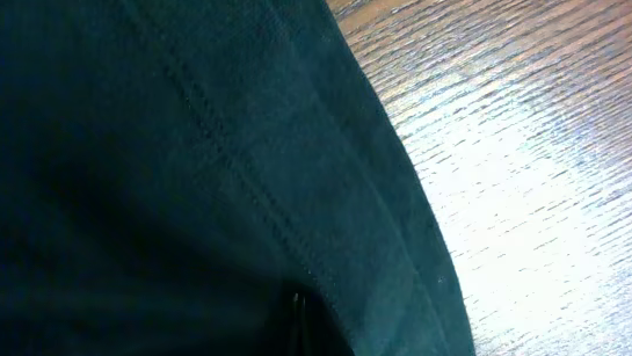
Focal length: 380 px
Operator: From this vantage point, how far off is the spot at (x=184, y=247)?
Robot: 3.4 in
Operator: Quick one: depth of the spot at (x=165, y=310)?
Robot: 3.6 in
Operator: Estimate the true distance between the spot at (x=26, y=202) and the spot at (x=26, y=222).
Robot: 0.2 in
Operator: In this image, which is closer: the spot at (x=470, y=234) or the spot at (x=26, y=222)?
Robot: the spot at (x=26, y=222)
Operator: Depth to the spot at (x=26, y=202), please.
Robot: 3.1 in
